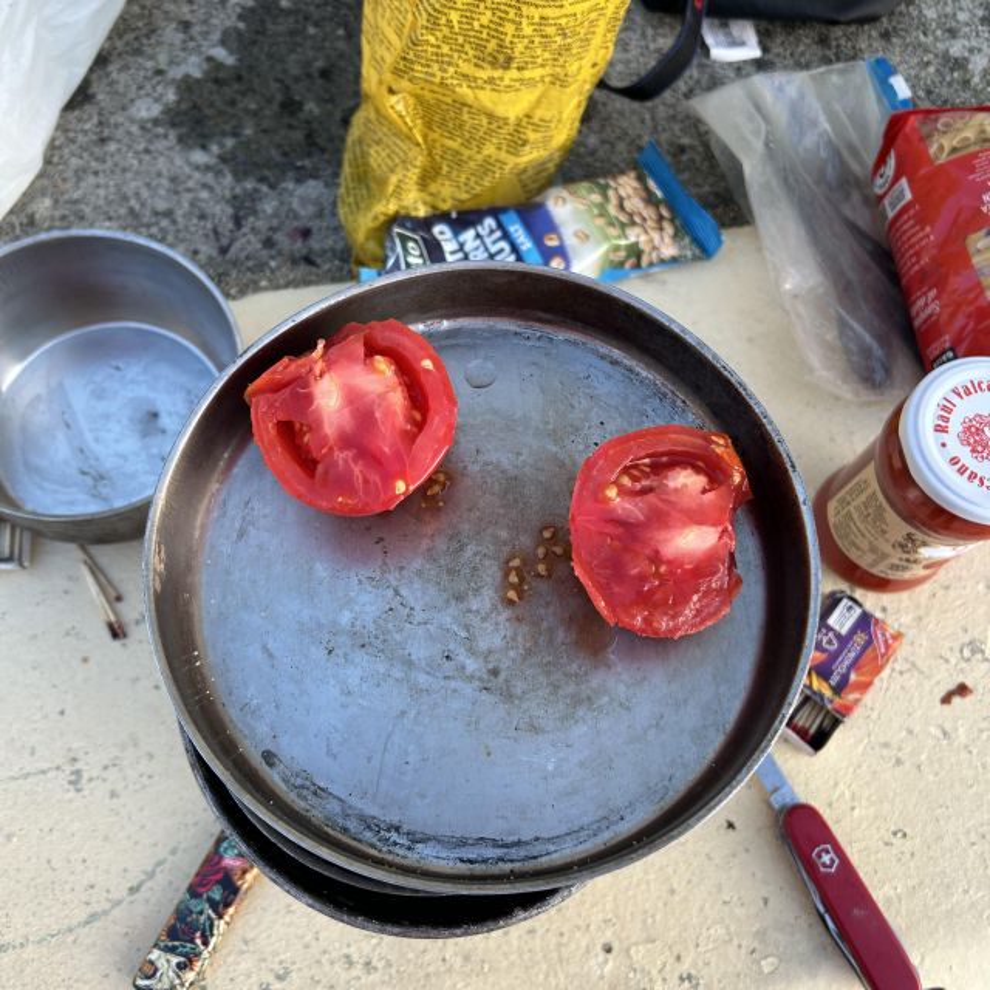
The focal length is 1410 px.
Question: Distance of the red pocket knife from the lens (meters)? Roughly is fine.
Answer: ~0.48 meters

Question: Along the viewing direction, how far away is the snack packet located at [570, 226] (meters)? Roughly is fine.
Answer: ~0.55 meters

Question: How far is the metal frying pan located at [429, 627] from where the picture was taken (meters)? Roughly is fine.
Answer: ~0.43 meters

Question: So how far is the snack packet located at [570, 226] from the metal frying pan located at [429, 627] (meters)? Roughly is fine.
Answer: ~0.19 meters

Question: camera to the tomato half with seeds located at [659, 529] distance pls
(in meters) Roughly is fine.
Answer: ~0.41 meters

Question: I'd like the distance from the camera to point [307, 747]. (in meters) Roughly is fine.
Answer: ~0.42 meters

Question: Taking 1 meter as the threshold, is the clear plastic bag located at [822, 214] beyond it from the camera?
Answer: no

